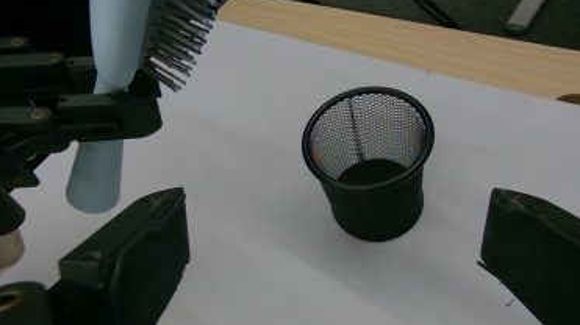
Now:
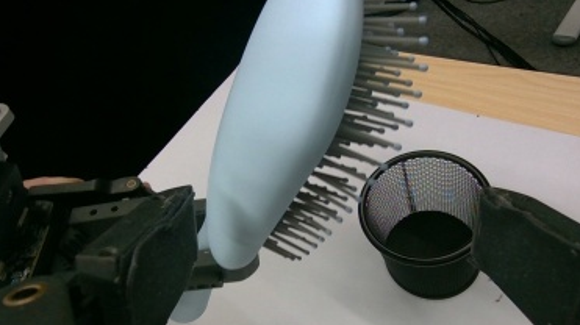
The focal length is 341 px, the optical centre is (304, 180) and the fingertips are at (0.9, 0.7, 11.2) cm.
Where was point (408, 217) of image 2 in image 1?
[356, 164]
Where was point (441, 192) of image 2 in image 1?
[389, 136]
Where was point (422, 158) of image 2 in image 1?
[371, 95]
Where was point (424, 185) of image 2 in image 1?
[372, 126]
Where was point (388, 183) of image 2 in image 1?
[334, 122]
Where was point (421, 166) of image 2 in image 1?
[369, 104]
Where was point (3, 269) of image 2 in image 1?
out of view
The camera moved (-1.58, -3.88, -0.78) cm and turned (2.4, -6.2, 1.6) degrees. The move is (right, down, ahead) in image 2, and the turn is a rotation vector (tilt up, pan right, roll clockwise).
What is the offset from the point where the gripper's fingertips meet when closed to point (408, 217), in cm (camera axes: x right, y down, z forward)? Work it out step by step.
Same point in image 1: (356, 164)
Lens distortion: small
Without the rotation = (356, 164) rotated by (-2.4, 6.2, -1.6) degrees = (394, 176)
Disparity in y = 176 - 217 = -41 px
Pixels from centre = 176 - 180 = -4 px
Depth = (focal length * move down - pixels from centre * move ahead) / disparity = (341 * (-3.88) - (-4) * (-0.78)) / (-41) = (-1323.08 - 3.12) / (-41) = -1326.2 / (-41) = 32.3 cm
Right of the camera = (x - centre x) * depth / focal length = (408 - 304) * 32.3 / 341 = 9.9 cm
Down from the camera = (y - centre y) * depth / focal length = (217 - 180) * 32.3 / 341 = 3.5 cm
From the fingertips = (right, down, depth) - fingertips = (9.9, 3.5, 32.3) - (0.9, 0.7, 11.2) = (9.0, 2.8, 21.1) cm
Would the fingertips close on that exact spot? no
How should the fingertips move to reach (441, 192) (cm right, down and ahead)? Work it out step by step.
Same point in image 1: (389, 136)
Lens distortion: small
Without the rotation = (389, 136) rotated by (-2.4, 6.2, -1.6) degrees = (428, 146)
Disparity in y = 146 - 192 = -46 px
Pixels from centre = 146 - 180 = -34 px
Depth = (focal length * move down - pixels from centre * move ahead) / disparity = (341 * (-3.88) - (-34) * (-0.78)) / (-46) = (-1323.08 - 26.52) / (-46) = -1349.6 / (-46) = 29.3 cm
Right of the camera = (x - centre x) * depth / focal length = (441 - 304) * 29.3 / 341 = 11.8 cm
Down from the camera = (y - centre y) * depth / focal length = (192 - 180) * 29.3 / 341 = 1.0 cm
From the fingertips = (right, down, depth) - fingertips = (11.8, 1.0, 29.3) - (0.9, 0.7, 11.2) = (10.9, 0.3, 18.1) cm
Would the fingertips close on that exact spot? no
